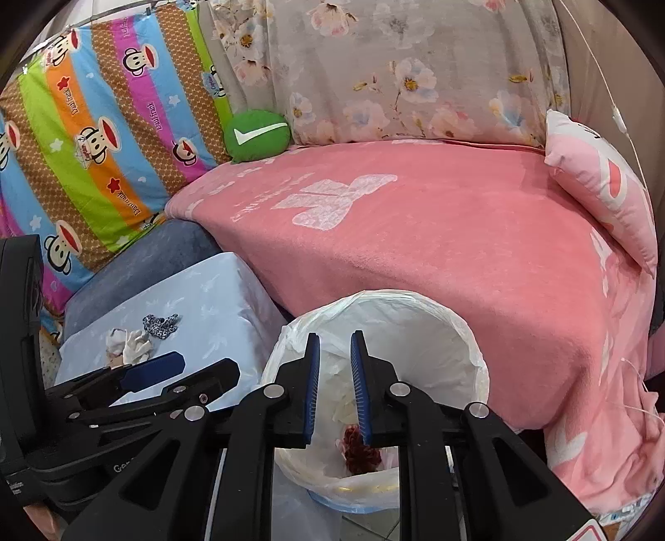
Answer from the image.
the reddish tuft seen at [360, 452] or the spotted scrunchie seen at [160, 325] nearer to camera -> the reddish tuft
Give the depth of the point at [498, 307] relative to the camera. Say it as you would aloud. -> twenty-six centimetres
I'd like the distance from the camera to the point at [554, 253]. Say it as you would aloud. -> twenty-seven centimetres
